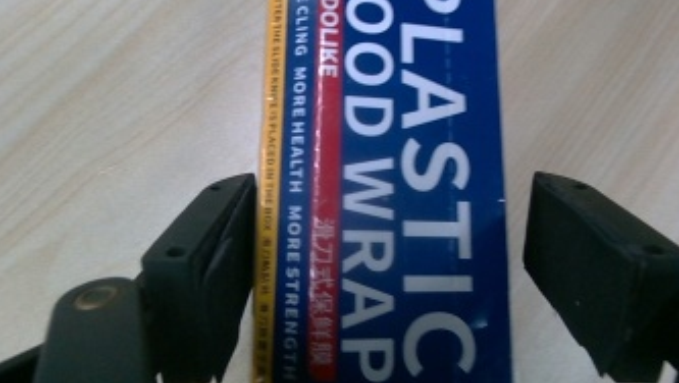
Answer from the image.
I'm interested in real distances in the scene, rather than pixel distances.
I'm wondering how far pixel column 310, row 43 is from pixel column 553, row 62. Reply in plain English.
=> 4.2 inches
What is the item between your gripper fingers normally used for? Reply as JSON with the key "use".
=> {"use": "covering or wrapping food to keep it fresh"}
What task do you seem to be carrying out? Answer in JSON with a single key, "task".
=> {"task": "grasping or releasing a box of plastic food wrap on a wooden surface"}
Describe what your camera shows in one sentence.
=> A mostly blue box of plastic food wrap with red and yellow stripes lies on a light wood-grain surface between two black gripper fingers.
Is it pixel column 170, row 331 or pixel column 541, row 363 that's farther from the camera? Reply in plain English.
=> It's pixel column 541, row 363.
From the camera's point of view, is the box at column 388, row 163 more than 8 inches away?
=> no
